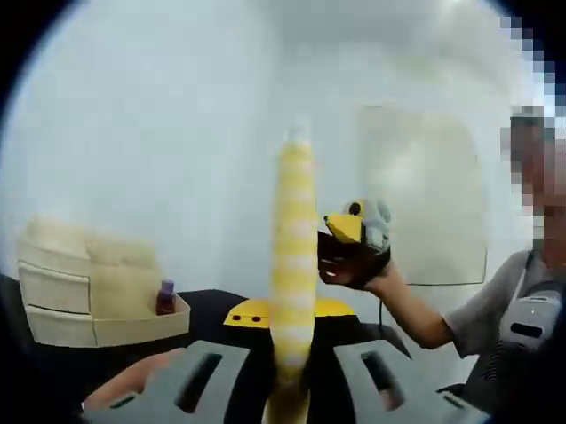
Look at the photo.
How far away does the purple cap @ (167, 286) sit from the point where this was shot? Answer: Close to 29.6 centimeters.
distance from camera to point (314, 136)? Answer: Close to 74.5 centimeters.
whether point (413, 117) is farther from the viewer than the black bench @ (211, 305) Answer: Yes.
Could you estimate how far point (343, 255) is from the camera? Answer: About 24.1 centimeters.
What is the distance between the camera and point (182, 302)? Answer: 31.9 centimeters from the camera.
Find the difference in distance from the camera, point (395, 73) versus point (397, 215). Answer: 8.7 centimeters farther.
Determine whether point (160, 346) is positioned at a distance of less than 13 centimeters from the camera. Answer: No.
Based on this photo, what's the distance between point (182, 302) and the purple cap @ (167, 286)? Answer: Roughly 5.2 centimeters in a straight line.
